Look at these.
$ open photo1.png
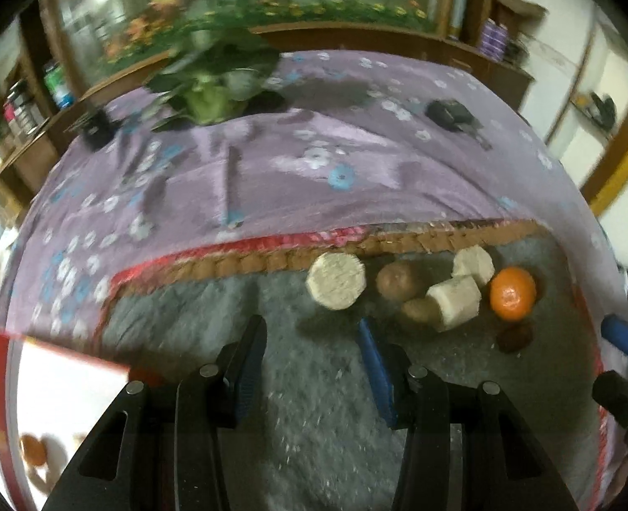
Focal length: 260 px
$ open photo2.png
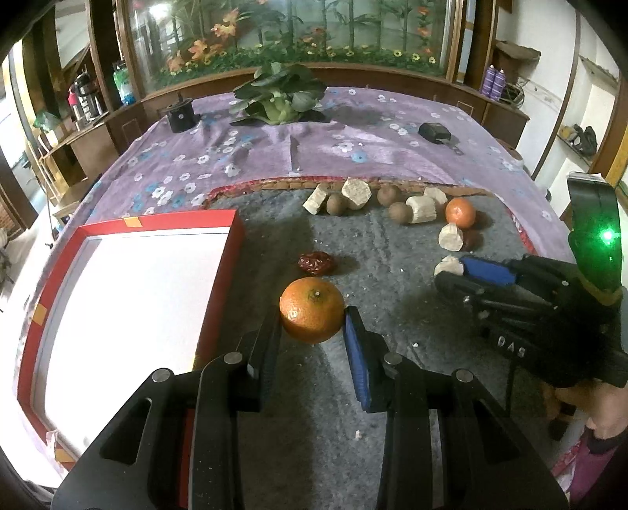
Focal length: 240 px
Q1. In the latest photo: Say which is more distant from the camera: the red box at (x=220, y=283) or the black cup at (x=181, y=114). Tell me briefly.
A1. The more distant is the black cup.

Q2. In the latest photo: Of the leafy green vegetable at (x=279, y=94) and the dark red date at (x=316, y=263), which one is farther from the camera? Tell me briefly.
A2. The leafy green vegetable is farther.

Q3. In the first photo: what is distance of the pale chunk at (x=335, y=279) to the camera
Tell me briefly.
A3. I'd say 13.3 centimeters.

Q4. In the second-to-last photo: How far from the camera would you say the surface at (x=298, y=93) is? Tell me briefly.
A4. 29.1 centimeters, roughly.

